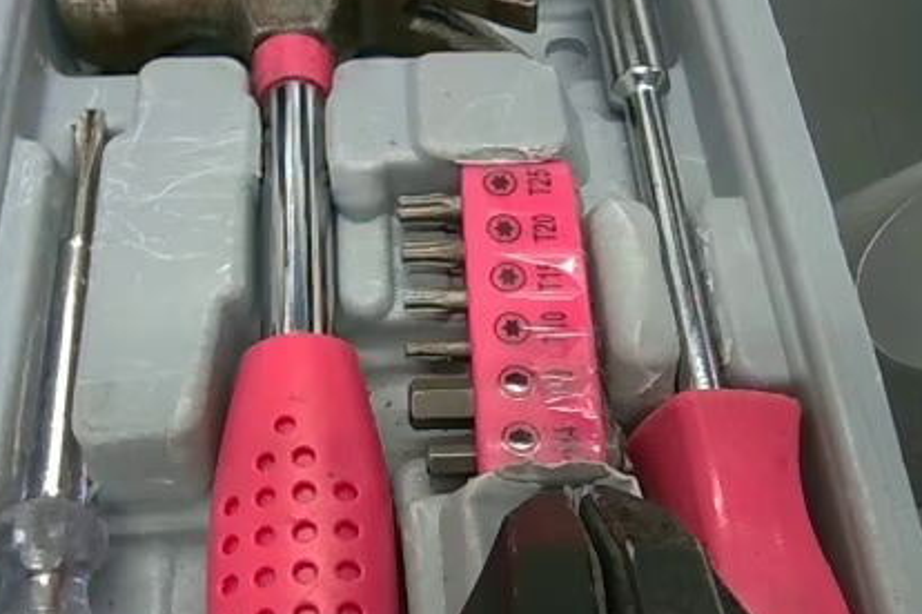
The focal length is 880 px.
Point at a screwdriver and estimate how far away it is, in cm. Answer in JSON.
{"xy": [715, 450], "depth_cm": 10.6}
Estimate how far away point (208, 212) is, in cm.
11.5
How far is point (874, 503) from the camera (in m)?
0.109
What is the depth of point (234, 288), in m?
0.111
